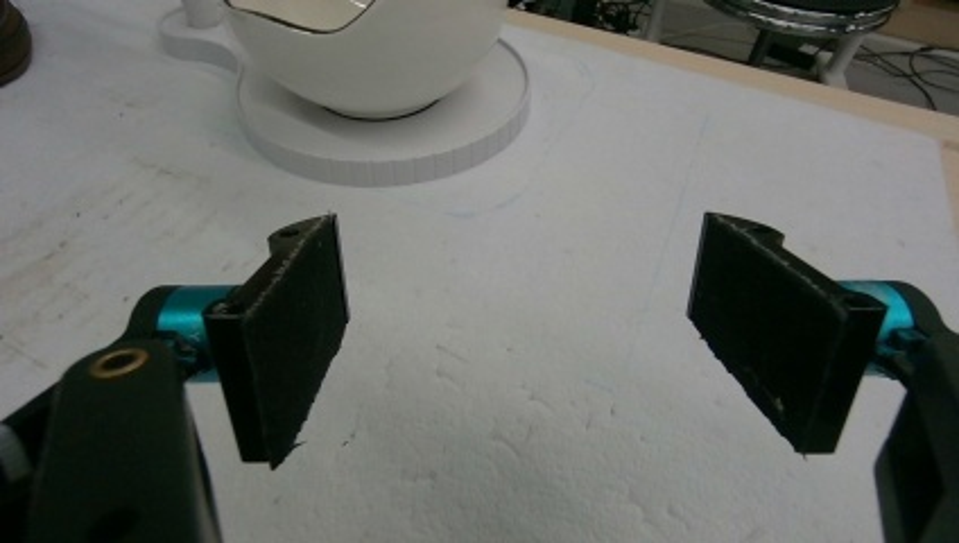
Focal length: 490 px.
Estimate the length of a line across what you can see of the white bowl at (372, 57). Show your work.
Physical size ≈ 10.4 cm
Edges: (252, 58), (480, 58)
Size in pixels = 480 − 252 = 228 px
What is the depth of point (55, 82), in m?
0.294
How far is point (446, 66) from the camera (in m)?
0.223
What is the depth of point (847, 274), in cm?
21.1
